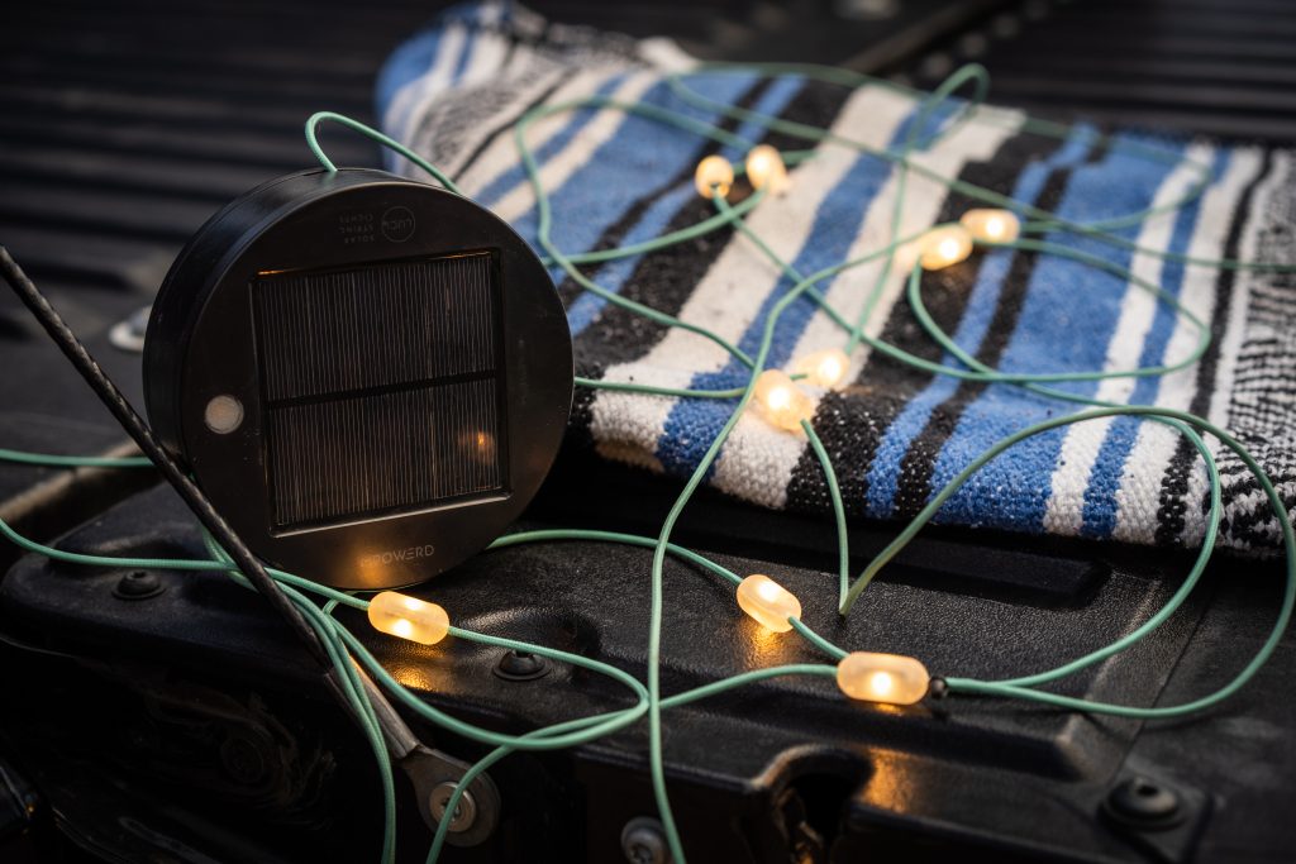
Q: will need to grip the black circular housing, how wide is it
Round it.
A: The black circular housing: about 0.13 m.
